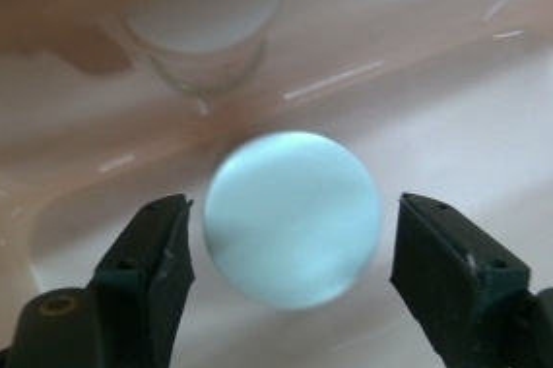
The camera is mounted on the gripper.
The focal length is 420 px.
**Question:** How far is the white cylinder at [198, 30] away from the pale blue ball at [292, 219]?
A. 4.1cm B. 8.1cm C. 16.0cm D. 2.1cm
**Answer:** B. 8.1cm

